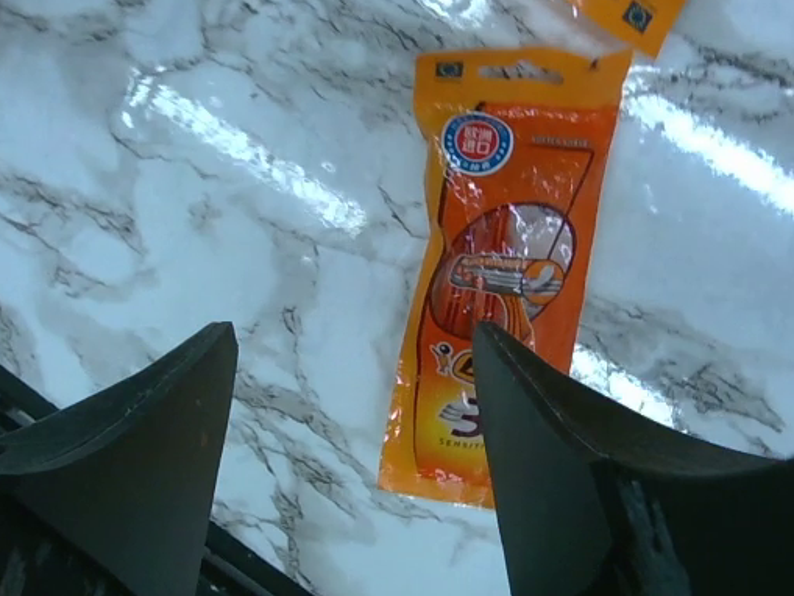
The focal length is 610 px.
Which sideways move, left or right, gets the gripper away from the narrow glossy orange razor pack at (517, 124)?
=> Left
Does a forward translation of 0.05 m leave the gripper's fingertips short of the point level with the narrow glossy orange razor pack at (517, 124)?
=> Yes
